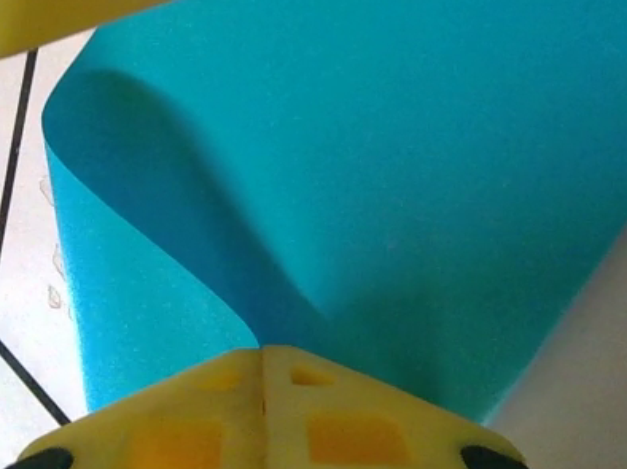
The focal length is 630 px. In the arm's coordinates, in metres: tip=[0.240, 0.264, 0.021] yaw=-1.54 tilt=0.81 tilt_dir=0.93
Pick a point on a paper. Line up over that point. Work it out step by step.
Paper: pixel (455, 80)
Going straight down, the gripper lands at: (305, 361)
Error right in the image ≈ 0.027 m
Error up in the image ≈ 0.043 m
Image right, in the arm's axes = (cos(yaw), sin(yaw)) = (cos(-1.54), sin(-1.54)) = (0.031, -1.000)
Image up, in the arm's axes = (-sin(yaw), cos(yaw)) = (1.000, 0.031)
Move = error right · image right + error up · image up = 0.027 · (0.031, -1.000) + 0.043 · (1.000, 0.031) = (0.044, -0.026) m
New position = tip + move = (0.240, 0.264) + (0.044, -0.026) = (0.284, 0.238) m
Distance to move = √(0.044² + (-0.026)²) = 0.051 m
Lined up before moving (within 0.02 m)? 0.051 ≥ 0.02, so no
